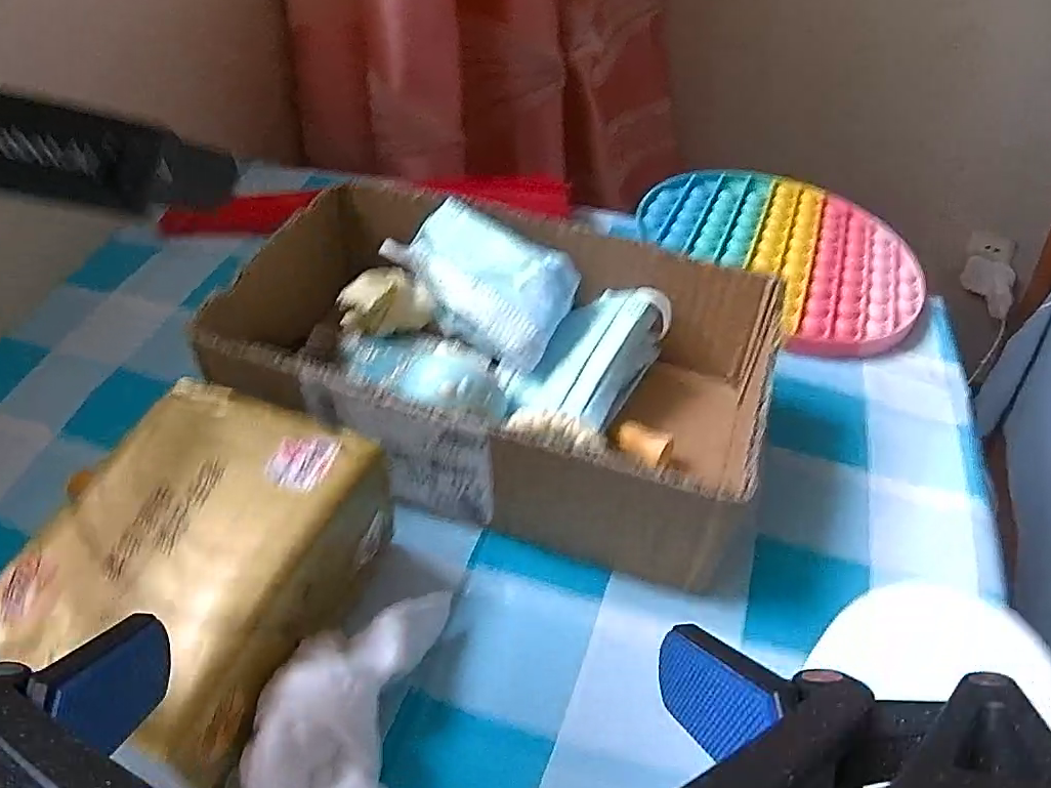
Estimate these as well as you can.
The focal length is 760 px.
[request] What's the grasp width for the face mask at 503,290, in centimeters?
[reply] 5.4 cm
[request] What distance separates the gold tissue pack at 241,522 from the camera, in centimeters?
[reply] 24.2 cm
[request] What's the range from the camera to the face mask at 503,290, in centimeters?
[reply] 32.7 cm
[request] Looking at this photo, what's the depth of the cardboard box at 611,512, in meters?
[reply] 0.268 m
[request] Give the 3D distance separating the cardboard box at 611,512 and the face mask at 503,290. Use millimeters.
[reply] 115 mm
